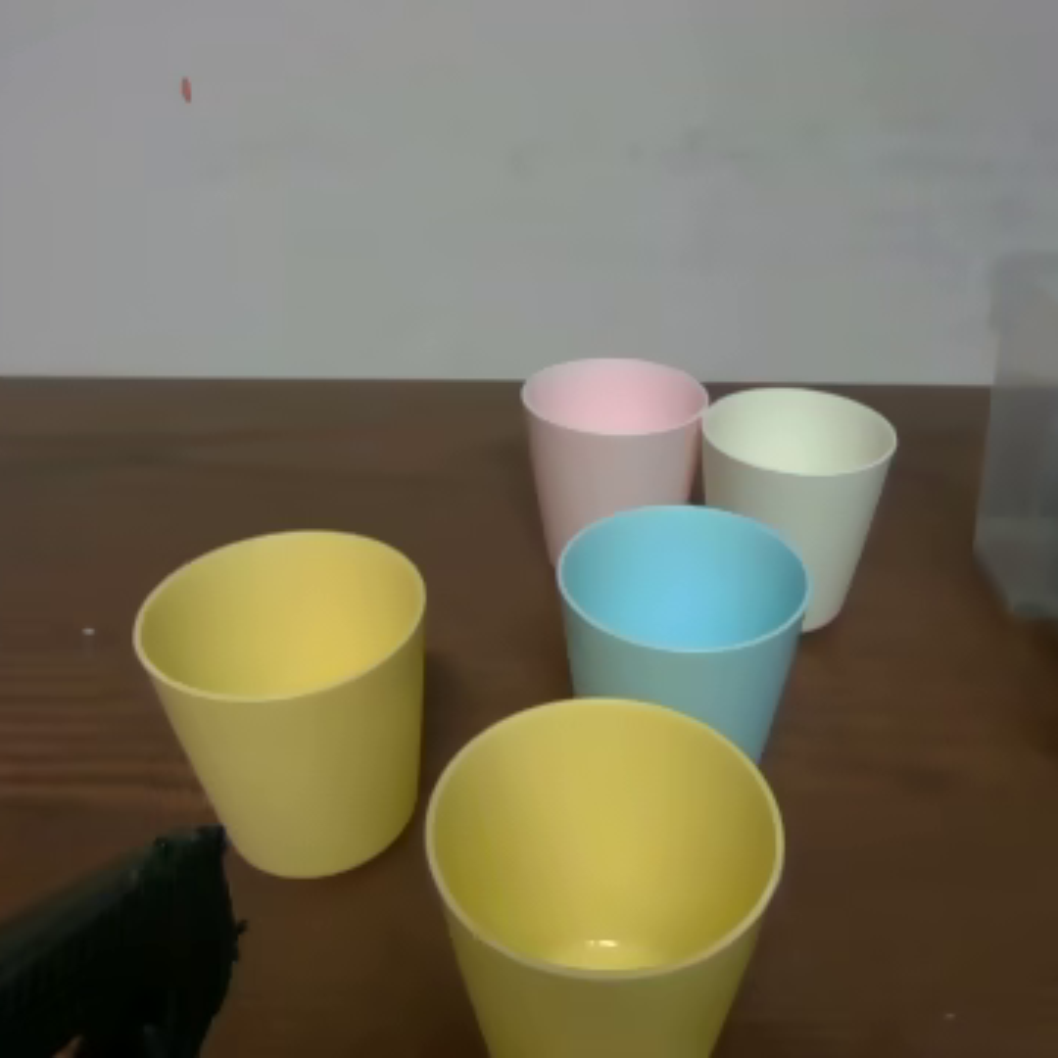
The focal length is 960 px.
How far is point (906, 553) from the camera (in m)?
0.456
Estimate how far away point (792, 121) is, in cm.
52.5
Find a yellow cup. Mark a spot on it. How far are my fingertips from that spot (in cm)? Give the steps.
Where the fingertips would meet: pixel (660, 869), depth ≈ 9.5 cm
Yellow cup: pixel (280, 633), depth ≈ 29.3 cm
Ahead = object depth - fingertip depth = 29.3 - 9.5 = 19.8 cm
Right of the fingertips ≈ -11.9 cm
Down from the fingertips ≈ -0.2 cm
Total distance = √(ahead² + right² + down²) = √(19.8² + (-11.9)² + (-0.2)²) = 23.1 cm
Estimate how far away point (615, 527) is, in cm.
30.4
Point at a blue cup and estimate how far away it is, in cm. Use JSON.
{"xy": [683, 586], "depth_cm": 32.2}
